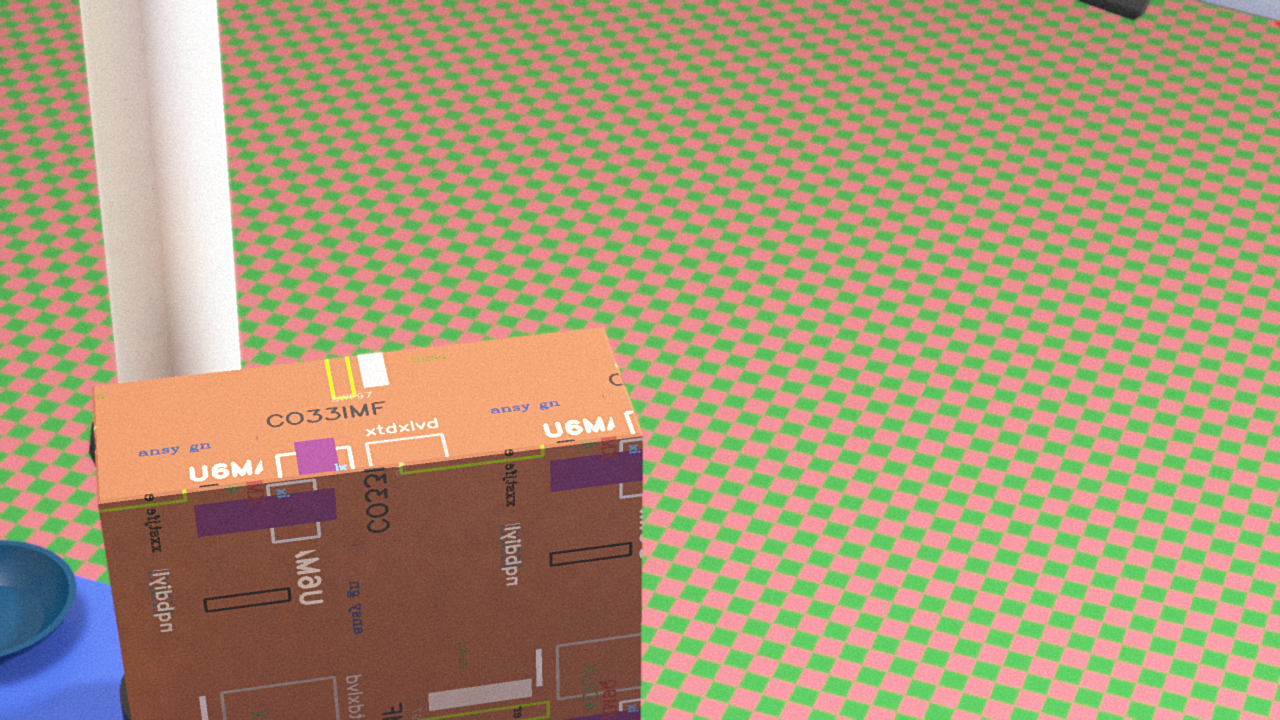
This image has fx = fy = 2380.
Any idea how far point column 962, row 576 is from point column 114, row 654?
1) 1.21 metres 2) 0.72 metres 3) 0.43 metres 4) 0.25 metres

1

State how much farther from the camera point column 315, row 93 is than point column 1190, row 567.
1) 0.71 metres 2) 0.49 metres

1

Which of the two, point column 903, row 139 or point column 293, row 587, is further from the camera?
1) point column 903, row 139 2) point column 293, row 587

1

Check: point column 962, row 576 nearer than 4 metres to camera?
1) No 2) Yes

2

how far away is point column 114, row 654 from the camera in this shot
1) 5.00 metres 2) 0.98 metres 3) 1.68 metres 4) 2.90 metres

2

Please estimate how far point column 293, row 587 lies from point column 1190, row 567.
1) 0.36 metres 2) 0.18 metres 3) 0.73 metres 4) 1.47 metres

4

